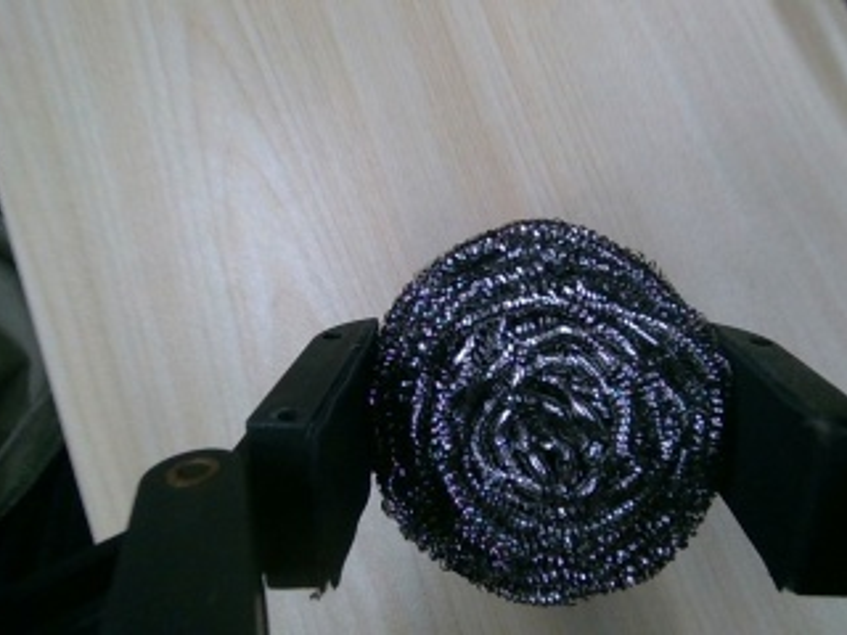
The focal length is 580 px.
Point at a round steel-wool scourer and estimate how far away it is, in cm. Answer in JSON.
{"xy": [549, 382], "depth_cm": 7.5}
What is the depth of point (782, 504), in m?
0.072
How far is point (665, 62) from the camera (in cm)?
15.1
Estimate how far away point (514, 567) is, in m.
0.077
